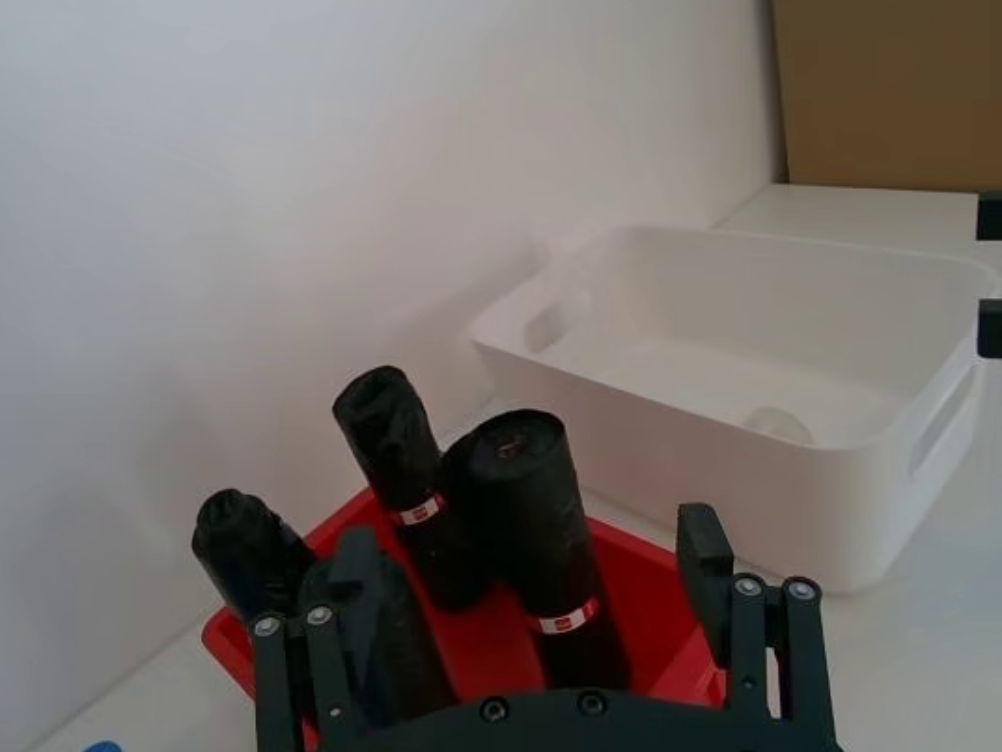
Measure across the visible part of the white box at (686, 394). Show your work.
Physical size ≈ 29.3 cm
Edges: (488, 366), (970, 435)
Apparent size = √((970 − 488)² + (435 − 366)²) = 487 px
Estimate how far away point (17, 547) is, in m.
0.42
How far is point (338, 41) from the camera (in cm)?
51.1
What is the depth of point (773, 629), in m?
0.15
